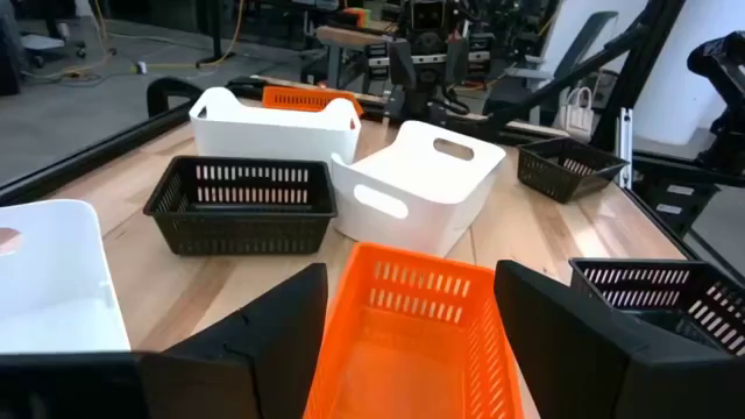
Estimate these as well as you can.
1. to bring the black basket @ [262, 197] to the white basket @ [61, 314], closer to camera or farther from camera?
Closer
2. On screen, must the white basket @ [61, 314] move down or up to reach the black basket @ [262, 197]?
Up
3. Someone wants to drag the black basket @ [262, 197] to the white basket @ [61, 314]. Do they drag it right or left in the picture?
Left
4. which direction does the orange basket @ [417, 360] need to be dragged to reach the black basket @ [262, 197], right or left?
Left
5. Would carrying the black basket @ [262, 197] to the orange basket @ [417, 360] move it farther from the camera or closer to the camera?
Closer
